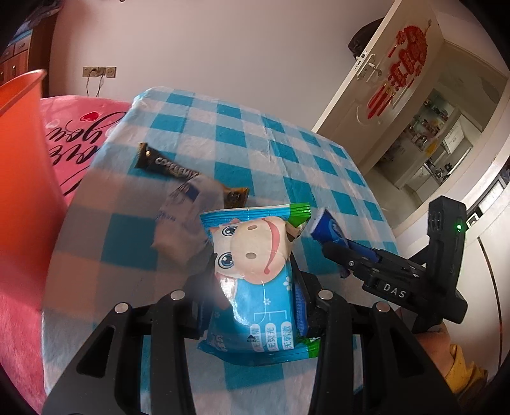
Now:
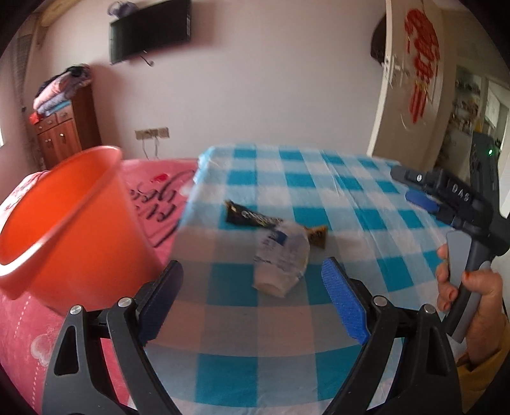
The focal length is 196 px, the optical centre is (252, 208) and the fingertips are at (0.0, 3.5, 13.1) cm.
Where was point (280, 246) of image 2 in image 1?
[190, 202]
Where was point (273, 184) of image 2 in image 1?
[200, 135]
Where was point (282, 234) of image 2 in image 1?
[194, 188]
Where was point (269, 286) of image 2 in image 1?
[170, 249]
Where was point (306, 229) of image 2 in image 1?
[224, 187]
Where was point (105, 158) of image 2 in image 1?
[27, 81]
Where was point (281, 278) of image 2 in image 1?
[185, 241]
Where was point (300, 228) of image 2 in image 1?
[217, 186]
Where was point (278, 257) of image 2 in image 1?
[185, 215]
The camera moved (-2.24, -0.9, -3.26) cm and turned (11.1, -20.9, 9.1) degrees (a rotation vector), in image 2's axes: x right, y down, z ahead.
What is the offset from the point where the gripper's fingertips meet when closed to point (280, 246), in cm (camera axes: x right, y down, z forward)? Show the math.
In image 1: (190, 202)
Lens distortion: too large to triangulate
Estimated depth ≈ 22.9 cm
Right of the camera = (x − centre x) × depth ÷ focal length = (280 − 252) × 22.9 ÷ 196 = 3.3 cm
Down from the camera = (y − centre y) × depth ÷ focal length = (246 − 208) × 22.9 ÷ 196 = 4.4 cm
Offset = (right, down, depth) − fingertips = (3.3, 4.4, 22.9) − (0.0, 3.5, 13.1) = (3.3, 0.9, 9.8) cm
Between the fingers? no
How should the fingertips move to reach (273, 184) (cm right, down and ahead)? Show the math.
In image 1: (200, 135)
Lens distortion: small
Without the rotation = (200, 135) rotated by (-11.1, 20.9, -9.1) degrees = (266, 181)
Parallax in x = 266 − 273 = -7 px, too small to triangulate
Estimated depth ≈ 36.6 cm
Right of the camera = (x − centre x) × depth ÷ focal length = (273 − 252) × 36.6 ÷ 196 = 3.9 cm
Down from the camera = (y − centre y) × depth ÷ focal length = (184 − 208) × 36.6 ÷ 196 = -4.5 cm
Offset = (right, down, depth) − fingertips = (3.9, -4.5, 36.6) − (0.0, 3.5, 13.1) = (3.9, -8.0, 23.5) cm
Between the fingers? no
